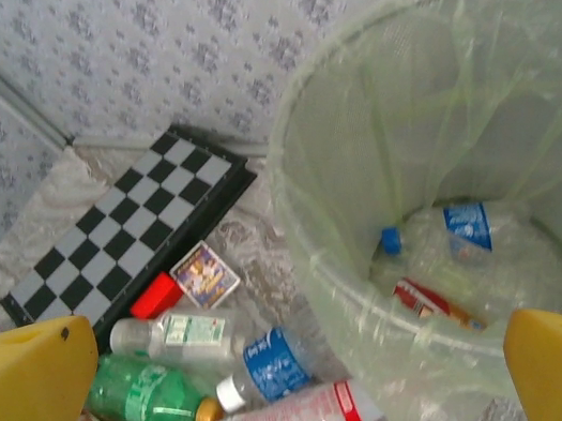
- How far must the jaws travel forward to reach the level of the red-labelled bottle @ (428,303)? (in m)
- About 0.240 m
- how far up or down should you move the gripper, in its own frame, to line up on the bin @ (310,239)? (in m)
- 0.053 m down
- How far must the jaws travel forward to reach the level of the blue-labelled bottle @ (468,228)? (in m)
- About 0.296 m
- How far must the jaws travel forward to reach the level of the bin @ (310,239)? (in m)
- About 0.116 m
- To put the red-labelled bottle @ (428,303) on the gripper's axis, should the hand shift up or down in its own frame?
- Down
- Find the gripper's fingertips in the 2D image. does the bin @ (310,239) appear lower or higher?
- Higher
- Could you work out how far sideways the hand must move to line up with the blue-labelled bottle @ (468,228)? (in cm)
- 17.8 cm to the right
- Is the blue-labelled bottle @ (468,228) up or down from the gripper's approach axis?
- Down
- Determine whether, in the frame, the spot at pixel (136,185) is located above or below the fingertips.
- Above
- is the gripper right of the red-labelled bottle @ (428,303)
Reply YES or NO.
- NO
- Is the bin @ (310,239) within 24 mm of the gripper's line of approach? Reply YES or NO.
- NO
